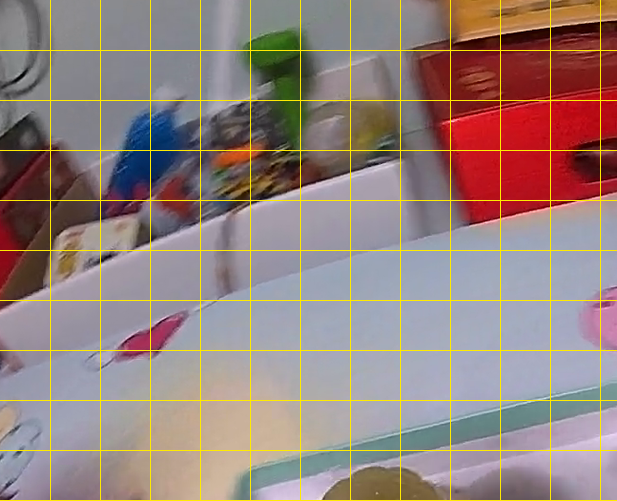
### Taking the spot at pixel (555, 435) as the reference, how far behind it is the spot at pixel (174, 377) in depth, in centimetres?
14.5

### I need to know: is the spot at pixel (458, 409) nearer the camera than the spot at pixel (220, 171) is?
Yes

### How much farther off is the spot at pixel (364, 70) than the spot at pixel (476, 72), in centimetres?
16.4

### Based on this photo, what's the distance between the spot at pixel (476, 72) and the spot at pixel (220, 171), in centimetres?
29.0

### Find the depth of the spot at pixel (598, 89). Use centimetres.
42.2

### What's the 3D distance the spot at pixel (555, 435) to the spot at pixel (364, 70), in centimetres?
54.5

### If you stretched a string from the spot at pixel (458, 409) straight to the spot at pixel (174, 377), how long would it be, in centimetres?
19.0

